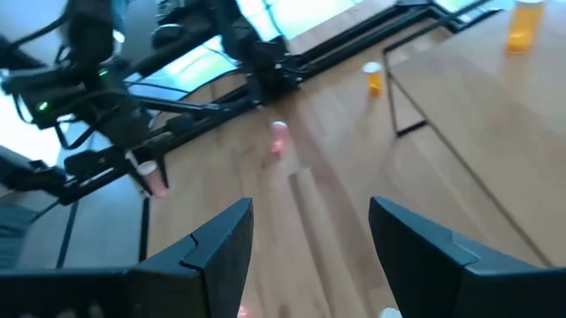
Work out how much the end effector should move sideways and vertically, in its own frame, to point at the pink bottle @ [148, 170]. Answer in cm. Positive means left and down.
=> 21.8, 10.7
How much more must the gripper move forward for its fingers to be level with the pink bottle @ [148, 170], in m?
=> 0.289
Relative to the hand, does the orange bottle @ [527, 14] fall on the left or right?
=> right
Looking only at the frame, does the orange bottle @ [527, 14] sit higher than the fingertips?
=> yes
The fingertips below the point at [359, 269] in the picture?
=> no
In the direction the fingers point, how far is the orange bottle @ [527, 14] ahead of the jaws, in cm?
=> 21.6
